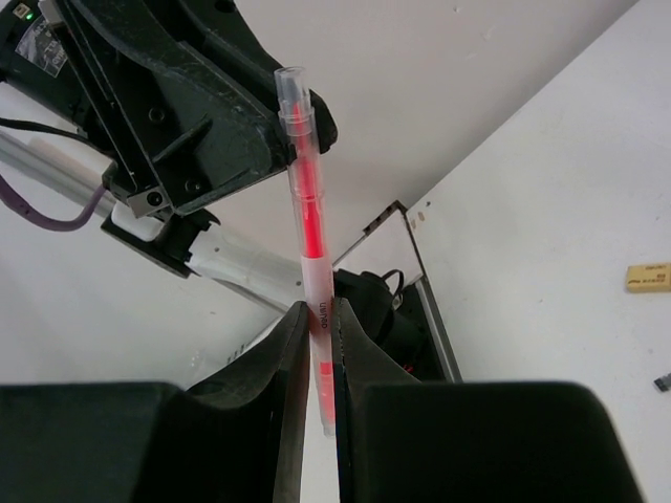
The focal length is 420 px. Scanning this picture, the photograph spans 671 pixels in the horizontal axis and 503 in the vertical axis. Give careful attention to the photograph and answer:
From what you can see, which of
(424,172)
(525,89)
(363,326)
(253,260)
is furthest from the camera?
(424,172)

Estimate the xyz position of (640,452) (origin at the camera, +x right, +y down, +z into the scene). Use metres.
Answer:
(0.219, 0.143, 0.296)

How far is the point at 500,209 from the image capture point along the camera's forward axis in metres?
0.549

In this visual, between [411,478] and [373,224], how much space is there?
77.5 centimetres

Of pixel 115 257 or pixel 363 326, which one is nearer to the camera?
pixel 363 326

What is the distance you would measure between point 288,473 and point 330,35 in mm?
644

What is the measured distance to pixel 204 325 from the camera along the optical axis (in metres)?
0.946

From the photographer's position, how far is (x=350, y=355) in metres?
0.091

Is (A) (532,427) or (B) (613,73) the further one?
(B) (613,73)

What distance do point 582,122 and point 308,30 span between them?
394mm

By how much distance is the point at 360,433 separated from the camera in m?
0.031

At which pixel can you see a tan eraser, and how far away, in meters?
(649, 275), 0.345 meters

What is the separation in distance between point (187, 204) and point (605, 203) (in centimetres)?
43.1

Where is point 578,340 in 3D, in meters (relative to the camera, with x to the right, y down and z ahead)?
(0.220, 0.078, 0.375)

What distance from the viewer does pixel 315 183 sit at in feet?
0.396

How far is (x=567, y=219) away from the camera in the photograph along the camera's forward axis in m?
0.455

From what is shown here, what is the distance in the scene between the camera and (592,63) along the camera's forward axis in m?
0.557

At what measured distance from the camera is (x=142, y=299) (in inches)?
34.98
